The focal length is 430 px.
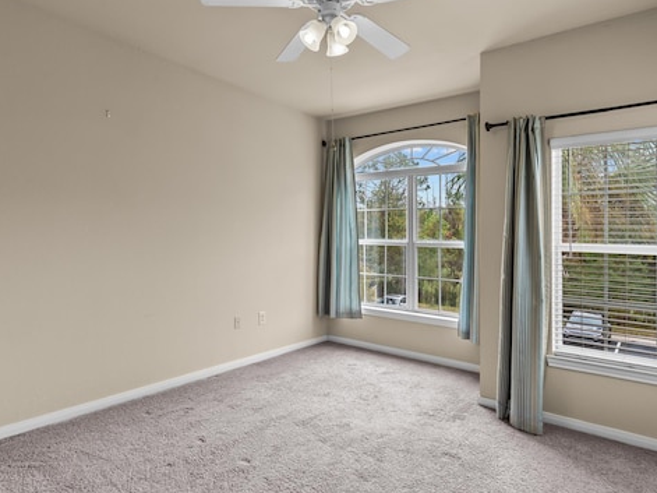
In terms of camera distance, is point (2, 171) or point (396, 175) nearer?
point (2, 171)

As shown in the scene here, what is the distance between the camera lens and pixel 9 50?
2.55 meters

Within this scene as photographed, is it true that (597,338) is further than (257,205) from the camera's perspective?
No

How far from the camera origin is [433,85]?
392cm

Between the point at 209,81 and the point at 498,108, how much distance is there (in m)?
2.40

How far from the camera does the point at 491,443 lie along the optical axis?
8.85ft

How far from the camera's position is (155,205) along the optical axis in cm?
338

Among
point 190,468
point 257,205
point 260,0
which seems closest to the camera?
point 260,0

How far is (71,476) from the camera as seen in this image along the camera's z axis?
7.36 feet

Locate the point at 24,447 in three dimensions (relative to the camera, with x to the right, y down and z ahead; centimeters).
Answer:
(-177, 117, 250)

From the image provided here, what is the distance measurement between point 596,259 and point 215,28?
2.95 m

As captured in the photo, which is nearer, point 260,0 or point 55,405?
point 260,0

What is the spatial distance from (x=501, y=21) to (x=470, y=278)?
214 cm

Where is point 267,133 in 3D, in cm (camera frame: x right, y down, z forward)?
(-62, -115, 434)

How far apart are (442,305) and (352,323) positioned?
1076 mm

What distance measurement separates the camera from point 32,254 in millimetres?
2696

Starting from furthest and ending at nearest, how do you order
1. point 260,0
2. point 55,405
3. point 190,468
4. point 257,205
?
1. point 257,205
2. point 55,405
3. point 190,468
4. point 260,0

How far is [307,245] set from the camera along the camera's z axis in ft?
16.0

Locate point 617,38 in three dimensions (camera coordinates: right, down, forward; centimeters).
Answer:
(181, -130, 270)

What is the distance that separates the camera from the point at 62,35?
2.78 metres

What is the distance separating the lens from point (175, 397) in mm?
3317

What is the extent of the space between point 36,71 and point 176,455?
2.51 meters

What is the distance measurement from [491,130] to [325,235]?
7.27 ft
